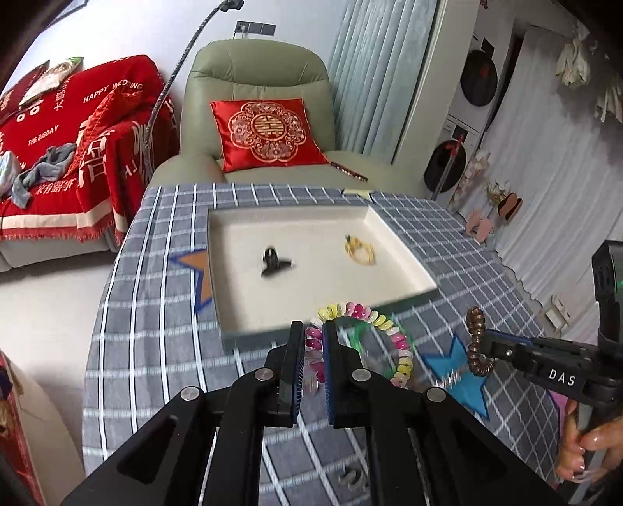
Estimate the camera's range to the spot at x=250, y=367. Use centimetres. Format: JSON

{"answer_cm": 21.1}

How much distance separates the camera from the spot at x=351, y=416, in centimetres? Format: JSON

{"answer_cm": 6.6}

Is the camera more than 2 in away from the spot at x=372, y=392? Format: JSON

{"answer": true}

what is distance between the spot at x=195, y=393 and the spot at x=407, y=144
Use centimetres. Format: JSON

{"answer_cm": 129.6}

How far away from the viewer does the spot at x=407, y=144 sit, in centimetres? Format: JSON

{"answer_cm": 104.9}

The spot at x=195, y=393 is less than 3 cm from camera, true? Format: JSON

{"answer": false}

